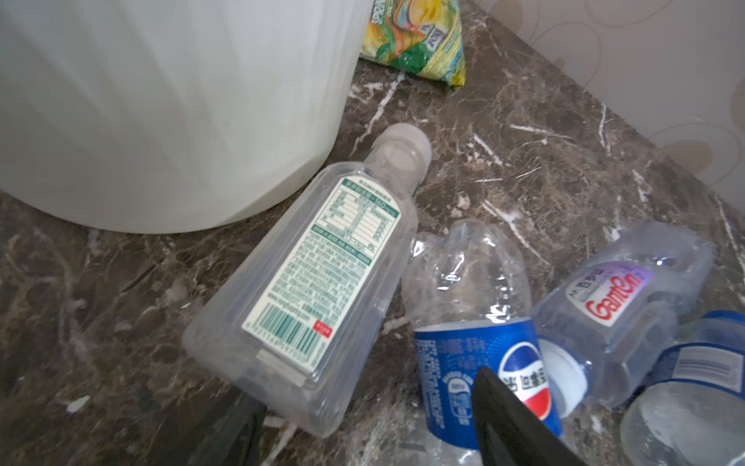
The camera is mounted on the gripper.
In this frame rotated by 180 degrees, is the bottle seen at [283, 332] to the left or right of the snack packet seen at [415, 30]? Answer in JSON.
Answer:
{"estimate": "right"}
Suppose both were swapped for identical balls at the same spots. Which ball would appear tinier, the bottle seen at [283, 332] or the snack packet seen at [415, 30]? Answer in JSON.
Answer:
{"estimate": "the snack packet"}
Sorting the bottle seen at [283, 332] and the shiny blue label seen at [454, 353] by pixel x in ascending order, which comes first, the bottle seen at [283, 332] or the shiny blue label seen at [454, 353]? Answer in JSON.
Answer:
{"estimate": "the bottle"}
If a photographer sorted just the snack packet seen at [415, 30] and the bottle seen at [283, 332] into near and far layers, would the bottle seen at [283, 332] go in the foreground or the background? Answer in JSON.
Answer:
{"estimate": "the foreground"}
